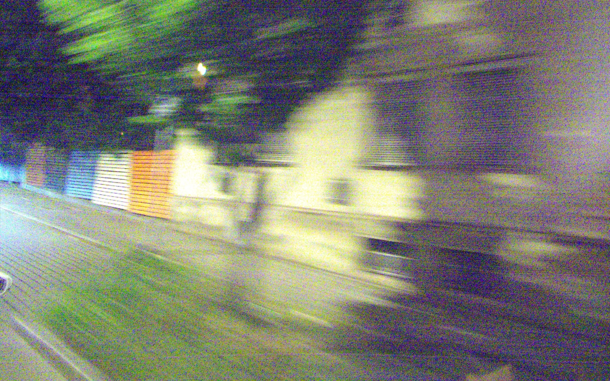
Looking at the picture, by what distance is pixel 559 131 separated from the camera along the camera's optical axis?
4213 millimetres

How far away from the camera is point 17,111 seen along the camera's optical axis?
1268 cm

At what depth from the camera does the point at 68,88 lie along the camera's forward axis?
46.9ft

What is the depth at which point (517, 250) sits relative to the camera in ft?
14.1

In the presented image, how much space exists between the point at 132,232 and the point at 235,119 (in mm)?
5113

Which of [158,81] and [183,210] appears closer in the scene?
[158,81]

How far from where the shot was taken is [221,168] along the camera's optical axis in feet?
10.9

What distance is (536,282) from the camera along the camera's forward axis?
13.7 ft

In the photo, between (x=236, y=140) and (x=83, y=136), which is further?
(x=83, y=136)

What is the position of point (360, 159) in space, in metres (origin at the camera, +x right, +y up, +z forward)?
(0.97, 0.69, 5.64)

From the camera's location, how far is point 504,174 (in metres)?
4.51

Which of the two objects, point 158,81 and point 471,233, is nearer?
point 158,81

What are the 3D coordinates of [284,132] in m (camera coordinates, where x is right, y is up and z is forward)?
(-0.19, 0.58, 2.85)

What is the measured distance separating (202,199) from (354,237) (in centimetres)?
404

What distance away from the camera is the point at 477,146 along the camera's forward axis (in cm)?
487

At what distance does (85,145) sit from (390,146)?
35.3 feet

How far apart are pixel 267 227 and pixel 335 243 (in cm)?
160

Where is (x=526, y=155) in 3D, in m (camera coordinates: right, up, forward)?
(3.10, 0.59, 4.40)

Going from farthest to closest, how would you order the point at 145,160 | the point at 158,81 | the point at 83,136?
the point at 83,136 → the point at 145,160 → the point at 158,81

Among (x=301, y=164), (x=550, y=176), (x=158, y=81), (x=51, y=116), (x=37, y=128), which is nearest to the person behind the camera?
(x=158, y=81)

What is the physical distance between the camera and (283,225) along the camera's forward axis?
6.33 m

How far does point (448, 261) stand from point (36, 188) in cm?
1611

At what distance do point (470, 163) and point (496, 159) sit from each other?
345 millimetres
